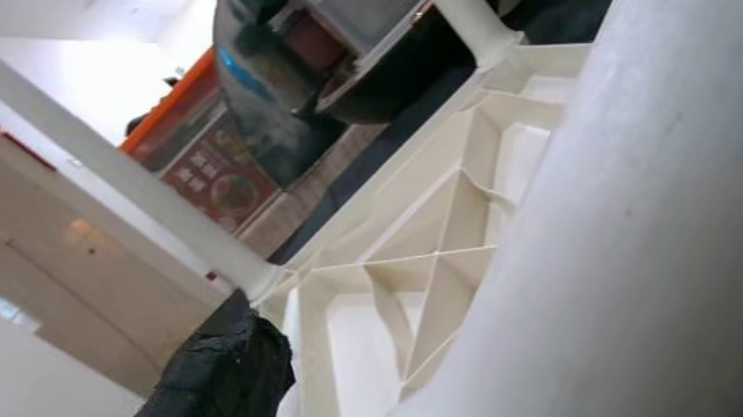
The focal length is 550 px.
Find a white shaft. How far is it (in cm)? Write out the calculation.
Position in the image: (228, 256)
Opposite edges: (115, 187), (135, 162)
Apparent size = √((135 − 115)² + (187 − 162)²) = 32 px
True size ≈ 3.0 cm
Distance from the camera = focal length × true size ÷ apparent size = 550 × 3.0 ÷ 32 = 51.6 cm
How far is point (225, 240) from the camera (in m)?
0.546
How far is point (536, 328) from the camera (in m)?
0.062
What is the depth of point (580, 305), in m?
0.061
